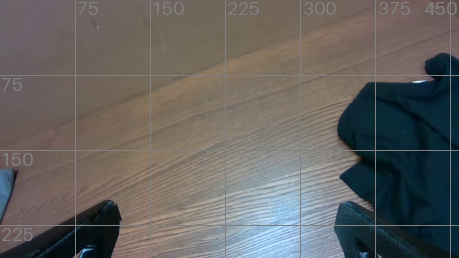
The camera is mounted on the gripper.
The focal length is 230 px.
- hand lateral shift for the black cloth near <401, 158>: Right by 0.287 m
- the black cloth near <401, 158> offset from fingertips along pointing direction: 0.256 m
